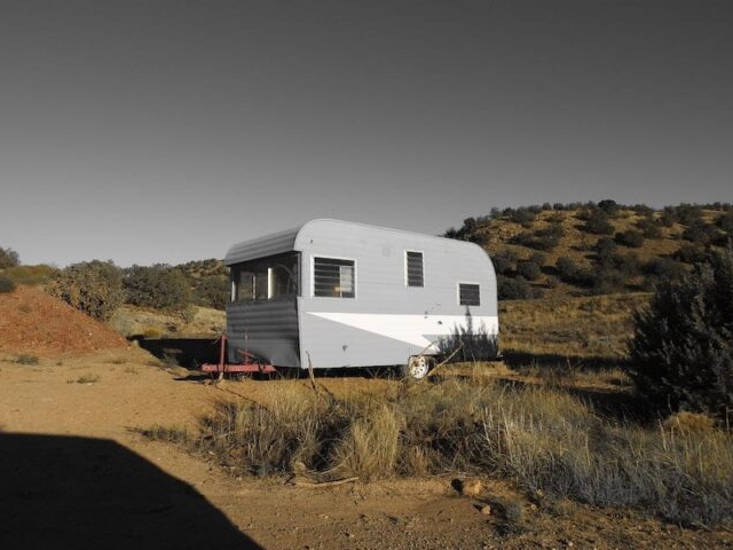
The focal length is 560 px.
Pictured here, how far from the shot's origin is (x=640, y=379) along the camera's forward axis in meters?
7.88

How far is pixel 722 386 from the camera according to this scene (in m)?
6.72

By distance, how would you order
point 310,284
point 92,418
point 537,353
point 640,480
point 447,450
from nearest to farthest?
1. point 640,480
2. point 447,450
3. point 92,418
4. point 310,284
5. point 537,353

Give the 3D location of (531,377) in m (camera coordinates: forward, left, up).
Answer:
(11.93, -3.51, -2.18)

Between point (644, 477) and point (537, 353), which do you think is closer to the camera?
point (644, 477)

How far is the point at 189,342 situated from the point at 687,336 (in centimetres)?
1636

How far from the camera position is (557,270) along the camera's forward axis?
41.4 meters

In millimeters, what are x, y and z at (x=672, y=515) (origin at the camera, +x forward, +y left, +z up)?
(3952, -2145, -1681)

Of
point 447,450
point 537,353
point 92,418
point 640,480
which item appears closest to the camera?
point 640,480

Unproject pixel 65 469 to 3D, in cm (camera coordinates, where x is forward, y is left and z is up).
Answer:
(530, 286, -185)

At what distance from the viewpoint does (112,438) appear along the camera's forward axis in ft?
21.0

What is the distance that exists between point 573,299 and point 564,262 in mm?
8342

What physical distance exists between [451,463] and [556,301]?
2889 cm

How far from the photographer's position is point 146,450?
5.97m

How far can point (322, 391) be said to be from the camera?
29.4 ft

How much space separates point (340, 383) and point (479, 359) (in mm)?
4057

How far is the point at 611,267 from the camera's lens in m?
38.5

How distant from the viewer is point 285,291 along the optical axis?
10747mm

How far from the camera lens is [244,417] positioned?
6.68 metres

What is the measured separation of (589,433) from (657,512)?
6.98 ft

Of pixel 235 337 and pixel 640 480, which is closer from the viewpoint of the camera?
pixel 640 480

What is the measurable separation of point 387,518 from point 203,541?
4.38ft

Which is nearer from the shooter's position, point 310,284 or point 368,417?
point 368,417
